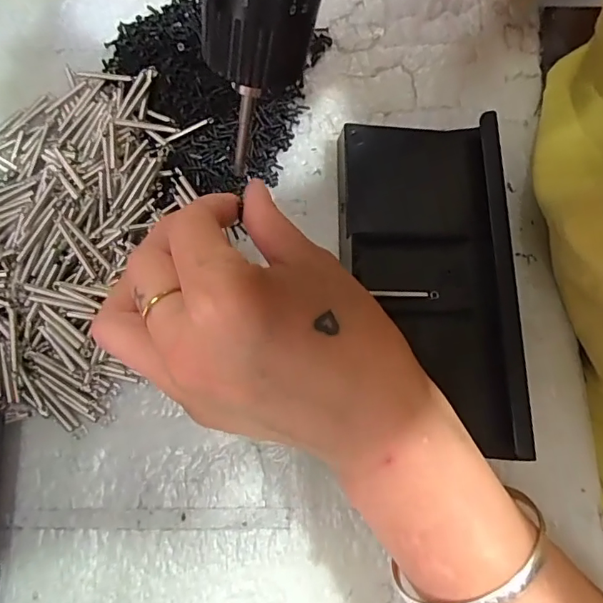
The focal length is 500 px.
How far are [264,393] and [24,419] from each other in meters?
0.150

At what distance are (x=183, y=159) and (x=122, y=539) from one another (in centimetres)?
19.1

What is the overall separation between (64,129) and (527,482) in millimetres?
297

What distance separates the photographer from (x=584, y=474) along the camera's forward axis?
0.233 m

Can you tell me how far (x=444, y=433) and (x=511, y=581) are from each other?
47 millimetres

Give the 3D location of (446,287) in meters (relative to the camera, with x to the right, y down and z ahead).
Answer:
(0.070, -0.007, 0.243)

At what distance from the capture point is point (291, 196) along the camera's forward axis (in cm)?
27.2

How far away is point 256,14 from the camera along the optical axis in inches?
5.34

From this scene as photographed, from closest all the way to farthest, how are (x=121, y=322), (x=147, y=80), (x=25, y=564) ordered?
(x=121, y=322) → (x=25, y=564) → (x=147, y=80)

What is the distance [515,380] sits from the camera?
0.228 meters

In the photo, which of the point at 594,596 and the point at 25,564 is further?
the point at 25,564

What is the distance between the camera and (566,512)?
0.748ft

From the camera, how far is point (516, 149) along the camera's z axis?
27.4cm

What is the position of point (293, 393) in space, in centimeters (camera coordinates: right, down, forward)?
(-0.2, 2.9, 15.9)

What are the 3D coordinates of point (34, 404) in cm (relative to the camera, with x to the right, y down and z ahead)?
(-12.9, 5.0, 24.2)

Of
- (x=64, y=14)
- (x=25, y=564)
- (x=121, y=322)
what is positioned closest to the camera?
(x=121, y=322)

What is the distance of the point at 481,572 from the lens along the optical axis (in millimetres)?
154

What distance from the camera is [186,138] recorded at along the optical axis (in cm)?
26.9

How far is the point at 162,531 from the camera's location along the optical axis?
0.229m

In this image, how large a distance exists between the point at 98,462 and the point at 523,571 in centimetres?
18.5

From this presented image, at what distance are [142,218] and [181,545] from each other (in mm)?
160

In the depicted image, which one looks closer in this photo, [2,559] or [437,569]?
[437,569]
